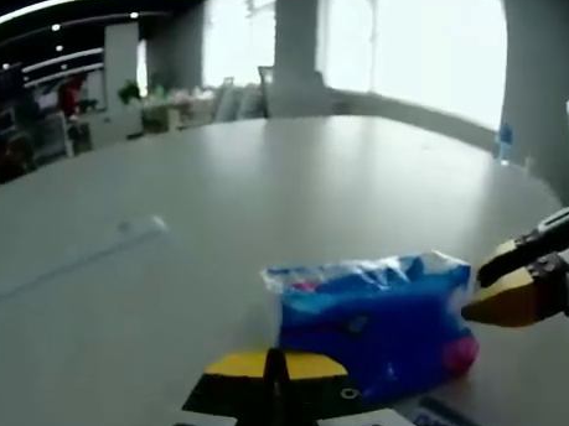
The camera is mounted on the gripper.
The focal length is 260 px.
Locate a long thin strip and estimate the distance from the camera (cm). x=51, y=271, 17.5 centimeters
How far away does the blue packet seen at x=373, y=320 sit from the point where this was shot (cm)? 11.3 centimeters
